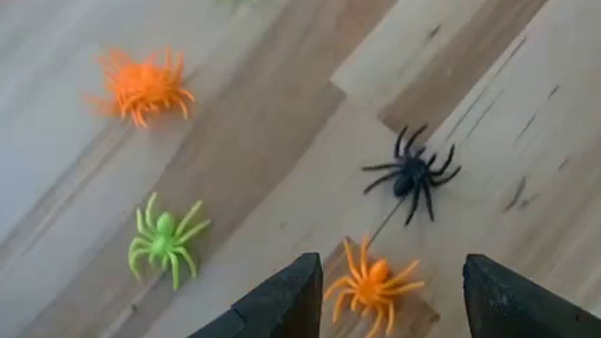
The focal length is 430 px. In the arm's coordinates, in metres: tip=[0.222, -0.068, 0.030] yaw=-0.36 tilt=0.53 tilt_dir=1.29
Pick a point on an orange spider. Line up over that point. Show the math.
Orange spider: pixel (373, 286)
Going straight down, the gripper lands at: (393, 277)
Gap right in the picture ≈ -0.007 m
Gap up in the picture ≈ -0.004 m
Picture right, in the arm's axes = (cos(yaw), sin(yaw)) = (cos(-0.36), sin(-0.36)) = (0.936, -0.352)
Picture up, in the arm's axes = (-sin(yaw), cos(yaw)) = (0.352, 0.936)
Move = gap right × picture right + gap up × picture up = -0.007 × (0.936, -0.352) + (-0.004) × (0.352, 0.936) = (-0.008, -0.001) m
Target = tip + move = (0.222, -0.068) + (-0.008, -0.001) = (0.214, -0.069) m
Distance to move = √((-0.008)² + (-0.001)²) = 0.008 m
Already lined up (within 0.02 m)? 0.008 < 0.02, so yes
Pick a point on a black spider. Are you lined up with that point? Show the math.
Black spider: pixel (412, 177)
Going straight down, the gripper lands at: (393, 277)
Gap right in the picture ≈ 0.007 m
Gap up in the picture ≈ 0.036 m
Picture right, in the arm's axes = (cos(yaw), sin(yaw)) = (cos(-0.36), sin(-0.36)) = (0.936, -0.352)
Picture up, in the arm's axes = (-sin(yaw), cos(yaw)) = (0.352, 0.936)
Move = gap right × picture right + gap up × picture up = 0.007 × (0.936, -0.352) + 0.036 × (0.352, 0.936) = (0.019, 0.031) m
Target = tip + move = (0.222, -0.068) + (0.019, 0.031) = (0.241, -0.037) m
Distance to move = √(0.019² + 0.031²) = 0.036 m
Lined up (within 0.02 m)? 0.036 ≥ 0.02, so no
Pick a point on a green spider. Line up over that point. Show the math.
Green spider: pixel (164, 239)
Going straight down, the gripper lands at: (393, 277)
Gap right in the picture ≈ -0.084 m
Gap up in the picture ≈ 0.013 m
Picture right, in the arm's axes = (cos(yaw), sin(yaw)) = (cos(-0.36), sin(-0.36)) = (0.936, -0.352)
Picture up, in the arm's axes = (-sin(yaw), cos(yaw)) = (0.352, 0.936)
Move = gap right × picture right + gap up × picture up = -0.084 × (0.936, -0.352) + 0.013 × (0.352, 0.936) = (-0.074, 0.042) m
Target = tip + move = (0.222, -0.068) + (-0.074, 0.042) = (0.148, -0.026) m
Distance to move = √((-0.074)² + 0.042²) = 0.085 m
Already lined up (within 0.02 m)? 0.085 ≥ 0.02, so no
